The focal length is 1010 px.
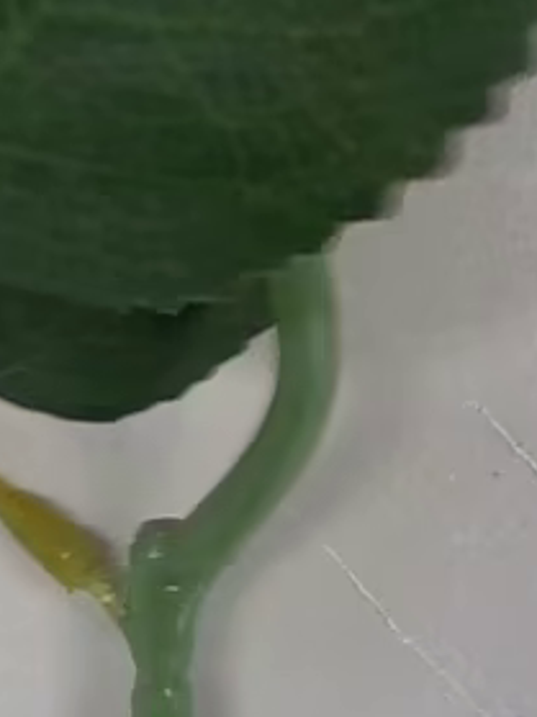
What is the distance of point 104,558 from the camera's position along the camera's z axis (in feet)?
0.29

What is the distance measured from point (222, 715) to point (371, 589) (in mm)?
19

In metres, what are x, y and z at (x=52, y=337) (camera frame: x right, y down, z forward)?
(-0.016, -0.002, 0.074)

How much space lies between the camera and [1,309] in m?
0.07

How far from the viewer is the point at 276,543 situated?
89 millimetres

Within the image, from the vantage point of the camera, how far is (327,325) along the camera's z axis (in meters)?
0.08

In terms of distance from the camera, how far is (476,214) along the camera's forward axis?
83mm

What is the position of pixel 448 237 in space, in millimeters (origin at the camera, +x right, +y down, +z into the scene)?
(14, -10, 83)

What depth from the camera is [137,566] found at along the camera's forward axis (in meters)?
0.09

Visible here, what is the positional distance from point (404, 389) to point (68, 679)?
0.132 ft

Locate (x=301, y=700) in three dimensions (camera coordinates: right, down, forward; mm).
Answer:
(3, 31, 94)

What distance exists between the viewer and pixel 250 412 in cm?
8.6

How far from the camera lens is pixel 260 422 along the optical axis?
86 mm

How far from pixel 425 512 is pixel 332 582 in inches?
0.40

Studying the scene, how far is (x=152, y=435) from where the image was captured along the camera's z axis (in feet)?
0.28
